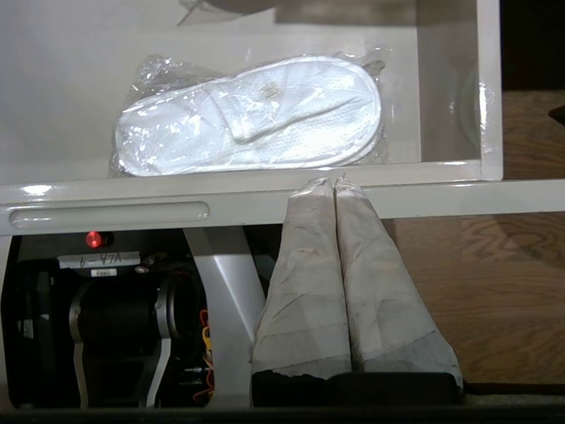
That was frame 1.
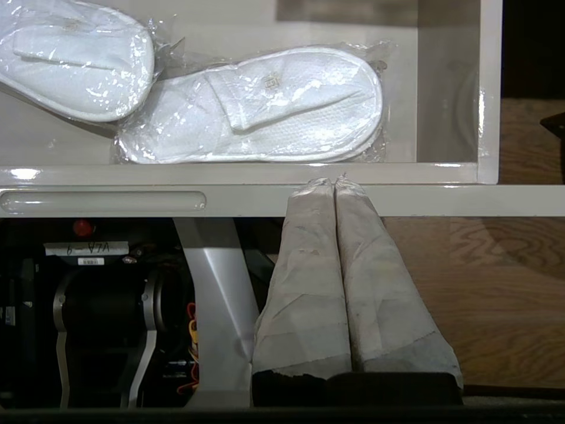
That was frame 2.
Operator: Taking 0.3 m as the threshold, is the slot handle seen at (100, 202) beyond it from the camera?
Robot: no
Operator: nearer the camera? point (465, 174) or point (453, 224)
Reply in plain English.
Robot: I'd say point (465, 174).
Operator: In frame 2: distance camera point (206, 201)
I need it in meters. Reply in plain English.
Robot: 0.215 m.
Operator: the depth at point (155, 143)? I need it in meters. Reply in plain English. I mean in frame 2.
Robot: It's 0.377 m away.
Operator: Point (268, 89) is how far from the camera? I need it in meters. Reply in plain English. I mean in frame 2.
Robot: 0.366 m.
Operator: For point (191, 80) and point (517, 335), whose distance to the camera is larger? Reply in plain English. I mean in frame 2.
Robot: I think point (517, 335).
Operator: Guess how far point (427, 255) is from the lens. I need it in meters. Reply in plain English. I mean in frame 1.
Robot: Maybe 0.778 m.
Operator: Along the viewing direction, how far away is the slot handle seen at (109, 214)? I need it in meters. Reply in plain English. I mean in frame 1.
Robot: It's 0.222 m away.
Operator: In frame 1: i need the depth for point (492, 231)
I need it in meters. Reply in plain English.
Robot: Maybe 0.766 m.
